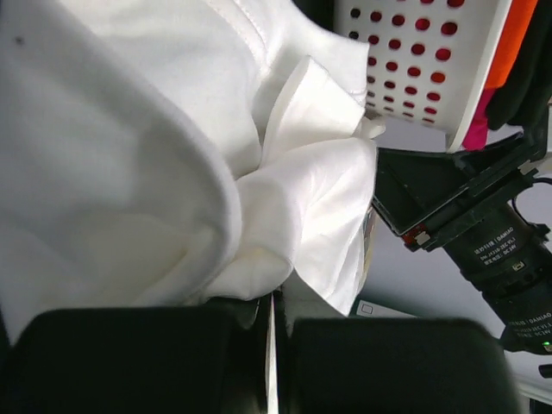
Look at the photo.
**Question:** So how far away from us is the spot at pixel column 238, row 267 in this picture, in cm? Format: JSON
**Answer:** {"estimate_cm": 10.9}

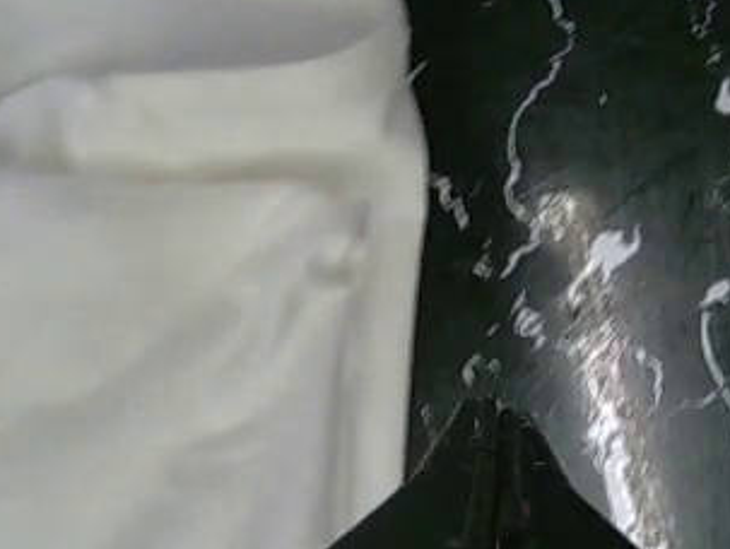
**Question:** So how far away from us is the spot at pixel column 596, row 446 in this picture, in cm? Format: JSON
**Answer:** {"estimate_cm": 23.5}

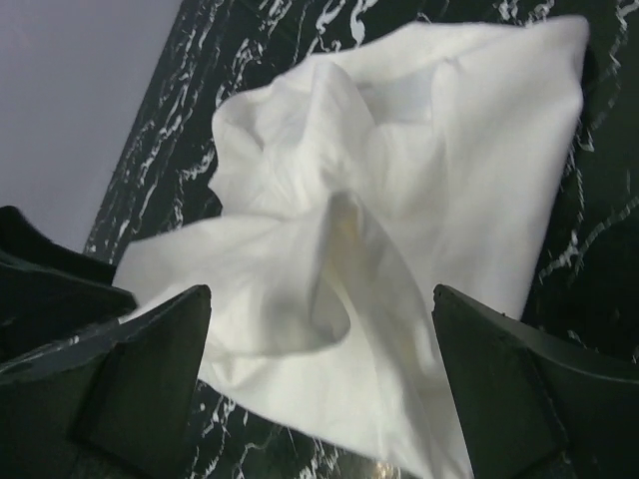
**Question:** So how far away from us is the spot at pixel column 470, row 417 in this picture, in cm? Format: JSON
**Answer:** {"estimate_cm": 11.2}

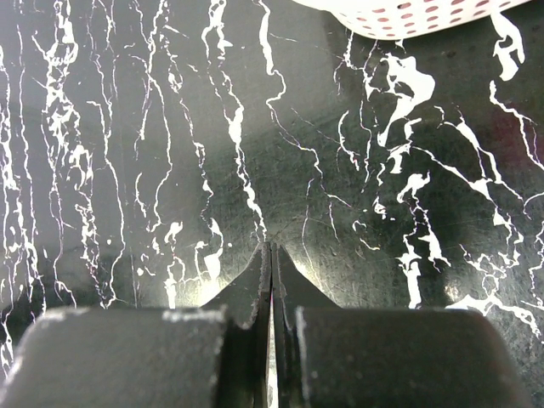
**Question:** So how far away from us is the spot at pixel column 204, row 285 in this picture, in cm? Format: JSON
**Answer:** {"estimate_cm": 26.5}

